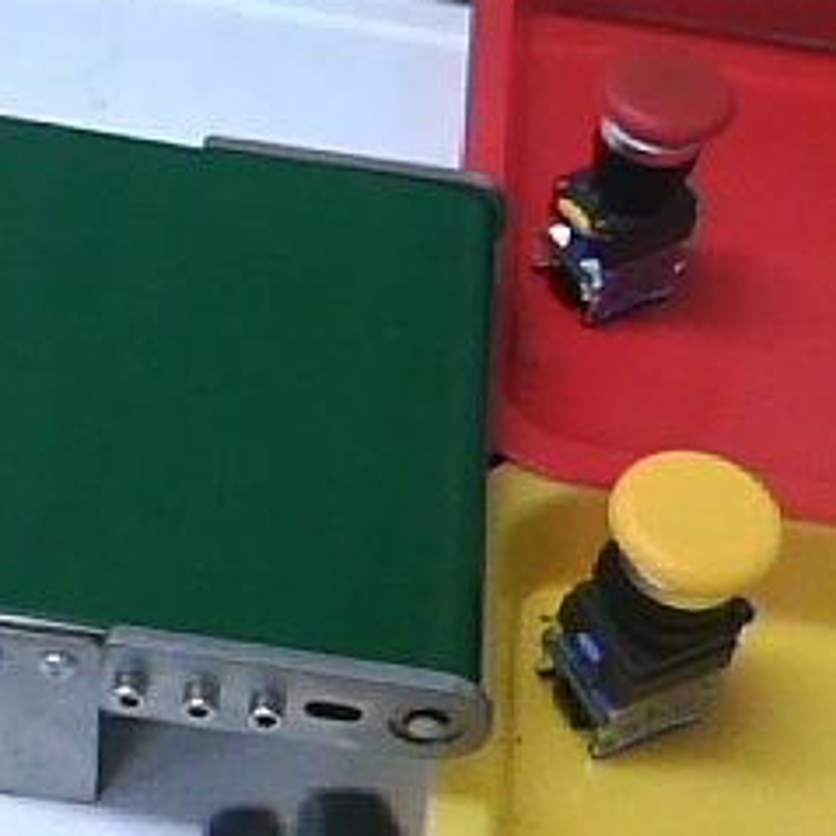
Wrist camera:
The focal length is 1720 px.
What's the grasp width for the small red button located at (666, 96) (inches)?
1.4 inches, roughly.
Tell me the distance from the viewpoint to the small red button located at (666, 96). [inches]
About 18.2 inches.
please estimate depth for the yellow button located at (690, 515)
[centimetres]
Approximately 37.4 centimetres.
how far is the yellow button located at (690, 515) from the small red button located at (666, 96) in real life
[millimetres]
My estimate is 141 millimetres.
